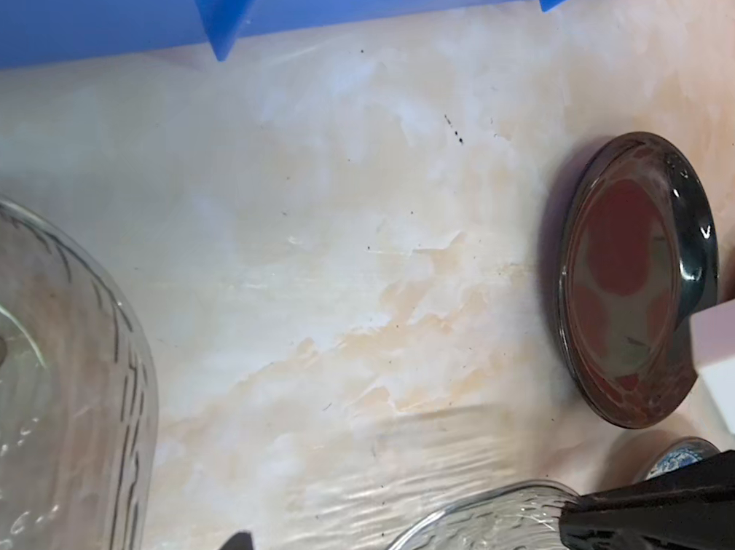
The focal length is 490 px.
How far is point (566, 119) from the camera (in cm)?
25.5
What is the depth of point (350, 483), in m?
0.190
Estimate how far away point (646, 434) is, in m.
0.301
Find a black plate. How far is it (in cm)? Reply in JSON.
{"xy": [637, 258], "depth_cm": 28.1}
